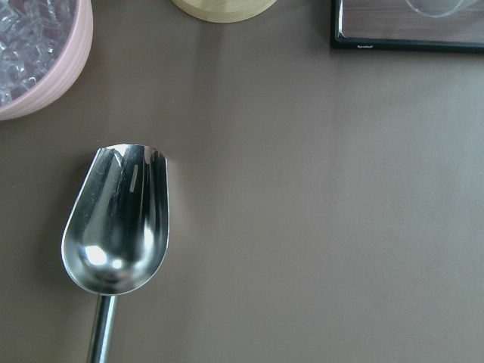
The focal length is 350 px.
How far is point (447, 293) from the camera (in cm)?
36.7
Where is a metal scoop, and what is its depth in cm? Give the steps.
Pixel: (117, 219)
Opposite edges: (64, 233), (157, 269)
Span in pixels = √((157 - 64)² + (269 - 233)²) = 100 px
Actual span ≈ 9.6 cm
Depth = focal length · actual span / span in pixels = 350 · 9.6 / 100 = 33.6 cm
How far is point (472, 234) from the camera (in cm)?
37.0
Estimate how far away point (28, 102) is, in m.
0.288
